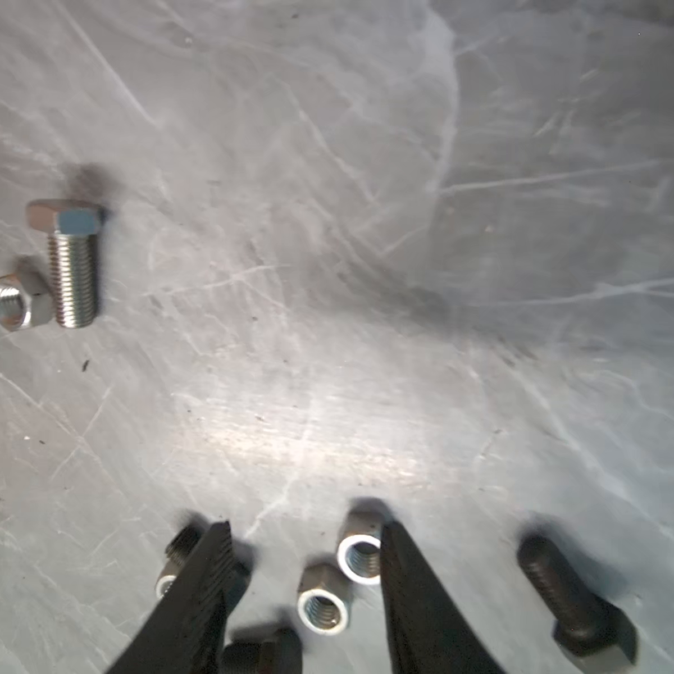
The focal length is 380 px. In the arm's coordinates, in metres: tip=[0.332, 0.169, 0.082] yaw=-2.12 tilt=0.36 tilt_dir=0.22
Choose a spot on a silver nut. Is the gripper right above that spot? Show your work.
Silver nut: at (323, 602)
Spot straight below the gripper: (342, 420)
Offset right in the picture ≈ -0.006 m
Offset up in the picture ≈ -0.082 m
Picture right, in the arm's axes = (cos(yaw), sin(yaw)) = (cos(-2.12), sin(-2.12)) = (-0.522, -0.853)
Picture up, in the arm's axes = (-sin(yaw), cos(yaw)) = (0.853, -0.522)
Move = offset right * picture right + offset up * picture up = -0.006 * (-0.522, -0.853) + (-0.082) * (0.853, -0.522) = (-0.067, 0.048) m
Goal = tip + move = (0.332, 0.169) + (-0.067, 0.048) = (0.265, 0.217) m
Length of the move = sqrt((-0.067)^2 + 0.048^2) = 0.082 m
Lined up (within 0.02 m)? 0.082 >= 0.02, so no
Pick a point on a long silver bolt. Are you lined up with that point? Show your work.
Long silver bolt: at (72, 221)
Spot straight below the gripper: (342, 420)
Offset right in the picture ≈ -0.104 m
Offset up in the picture ≈ 0.076 m
Picture right, in the arm's axes = (cos(yaw), sin(yaw)) = (cos(-2.12), sin(-2.12)) = (-0.522, -0.853)
Picture up, in the arm's axes = (-sin(yaw), cos(yaw)) = (0.853, -0.522)
Move = offset right * picture right + offset up * picture up = -0.104 * (-0.522, -0.853) + 0.076 * (0.853, -0.522) = (0.119, 0.049) m
Goal = tip + move = (0.332, 0.169) + (0.119, 0.049) = (0.451, 0.218) m
Length of the move = sqrt(0.119^2 + 0.049^2) = 0.129 m
Lined up (within 0.02 m)? 0.129 >= 0.02, so no
